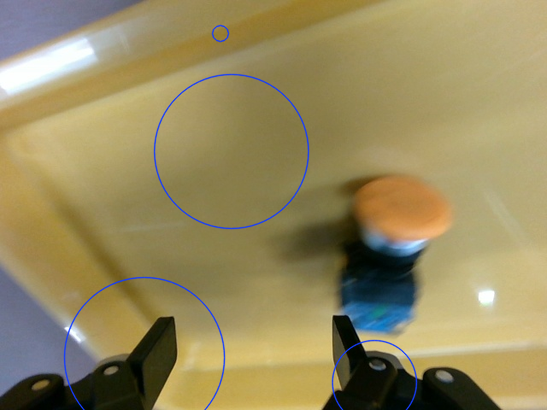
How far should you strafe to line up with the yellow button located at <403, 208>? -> right 0.065 m
